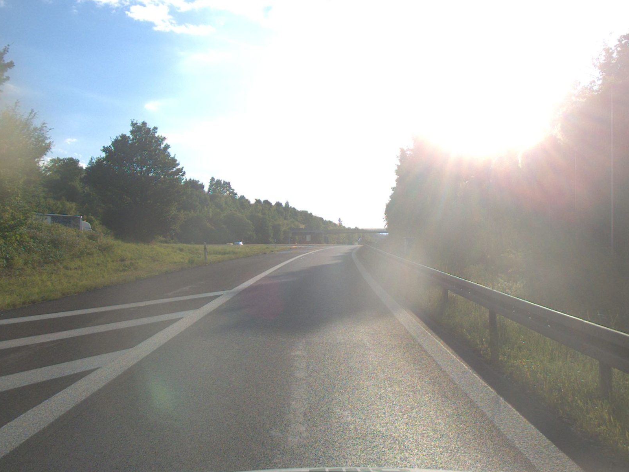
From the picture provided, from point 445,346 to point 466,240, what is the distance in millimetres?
19393

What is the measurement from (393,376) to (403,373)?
14cm

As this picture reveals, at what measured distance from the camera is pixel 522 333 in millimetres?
9323

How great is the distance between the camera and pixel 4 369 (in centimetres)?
692

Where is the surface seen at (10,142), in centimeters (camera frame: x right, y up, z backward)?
(-1134, 333, -2385)

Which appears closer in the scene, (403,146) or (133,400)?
(133,400)

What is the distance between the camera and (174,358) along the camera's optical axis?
763cm

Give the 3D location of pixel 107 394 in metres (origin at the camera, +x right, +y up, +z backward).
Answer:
(-1.95, -1.42, -6.03)

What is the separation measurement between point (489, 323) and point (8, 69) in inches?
724

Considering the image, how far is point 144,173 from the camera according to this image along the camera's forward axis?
43.8 metres

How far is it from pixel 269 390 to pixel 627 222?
11861 mm

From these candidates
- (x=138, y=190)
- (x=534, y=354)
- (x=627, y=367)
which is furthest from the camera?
(x=138, y=190)

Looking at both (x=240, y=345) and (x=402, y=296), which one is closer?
(x=240, y=345)

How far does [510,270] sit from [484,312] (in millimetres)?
7937

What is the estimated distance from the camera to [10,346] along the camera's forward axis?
8296mm

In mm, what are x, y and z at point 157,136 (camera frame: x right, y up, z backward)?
(-10283, 6195, -41593)

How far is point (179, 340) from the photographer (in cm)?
877

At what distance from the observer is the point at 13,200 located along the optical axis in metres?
19.4

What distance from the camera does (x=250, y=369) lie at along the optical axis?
23.2ft

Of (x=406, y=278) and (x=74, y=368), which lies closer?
(x=74, y=368)

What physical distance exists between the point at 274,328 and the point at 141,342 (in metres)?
2.33

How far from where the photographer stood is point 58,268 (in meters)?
22.5

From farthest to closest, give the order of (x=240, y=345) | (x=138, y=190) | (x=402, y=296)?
(x=138, y=190), (x=402, y=296), (x=240, y=345)
